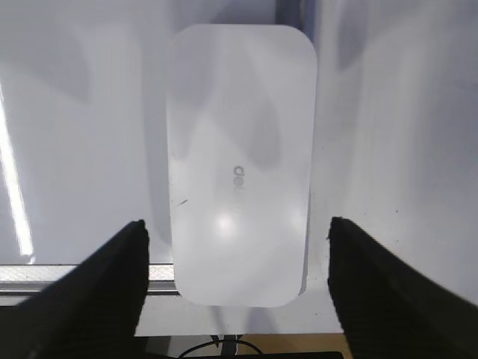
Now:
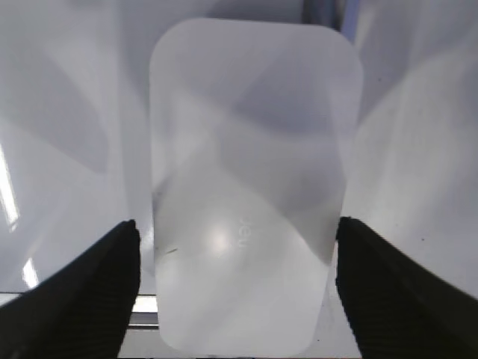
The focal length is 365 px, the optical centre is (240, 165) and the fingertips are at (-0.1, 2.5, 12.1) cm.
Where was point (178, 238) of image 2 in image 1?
[188, 191]
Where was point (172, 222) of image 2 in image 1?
[183, 177]
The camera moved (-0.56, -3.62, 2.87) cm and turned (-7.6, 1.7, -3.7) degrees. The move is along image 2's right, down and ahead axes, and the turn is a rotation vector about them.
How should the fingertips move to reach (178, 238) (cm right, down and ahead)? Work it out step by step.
Match in image 1: (188, 191)
Lens distortion: small
Corrected for the turn = (188, 191) rotated by (7.6, -1.7, 3.7) degrees = (177, 139)
Disparity in y = 139 − 238 = -99 px
Pixels from centre = 139 − 165 = -26 px
Depth = (focal length × move down − pixels from centre × move ahead) / disparity = (365 × (-3.62) − (-26) × 2.87) / (-99) = (-1321.3 − (-74.62)) / (-99) = -1246.68 / (-99) = 12.6 cm
Right of the camera = (x − centre x) × depth / focal length = (178 − 240) × 12.6 / 365 = -2.1 cm
Down from the camera = (y − centre y) × depth / focal length = (238 − 165) × 12.6 / 365 = 2.5 cm
From the fingertips = (right, down, depth) − fingertips = (-2.1, 2.5, 12.6) − (-0.1, 2.5, 12.1) = (-2.0, 0.0, 0.5) cm
Would closing now pinch that exact spot? maybe
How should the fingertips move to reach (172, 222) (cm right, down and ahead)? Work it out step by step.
Match in image 1: (183, 177)
Lens distortion: small
Corrected for the turn = (183, 177) rotated by (7.6, -1.7, 3.7) degrees = (172, 124)
Disparity in y = 124 − 222 = -98 px
Pixels from centre = 124 − 165 = -41 px
Depth = (focal length × move down − pixels from centre × move ahead) / disparity = (365 × (-3.62) − (-41) × 2.87) / (-98) = (-1321.3 − (-117.67)) / (-98) = -1203.63 / (-98) = 12.3 cm
Right of the camera = (x − centre x) × depth / focal length = (172 − 240) × 12.3 / 365 = -2.3 cm
Down from the camera = (y − centre y) × depth / focal length = (222 − 165) × 12.3 / 365 = 1.9 cm
From the fingertips = (right, down, depth) − fingertips = (-2.3, 1.9, 12.3) − (-0.1, 2.5, 12.1) = (-2.2, -0.6, 0.2) cm
Would closing now pinch that exact spot? maybe
